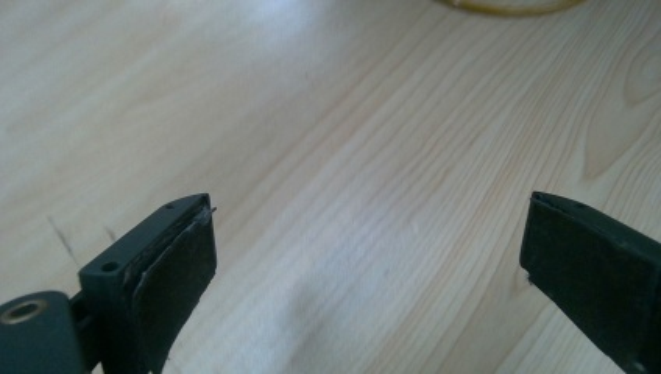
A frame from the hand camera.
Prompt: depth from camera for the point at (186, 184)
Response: About 7.5 in.

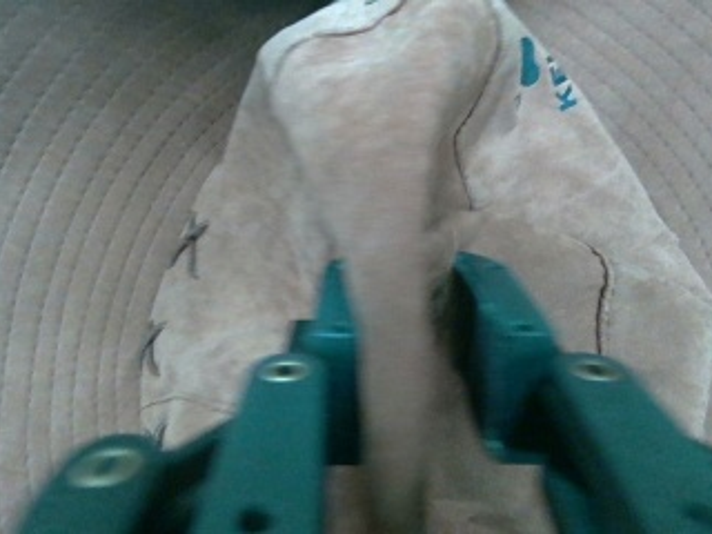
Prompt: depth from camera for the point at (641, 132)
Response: About 7.2 in.

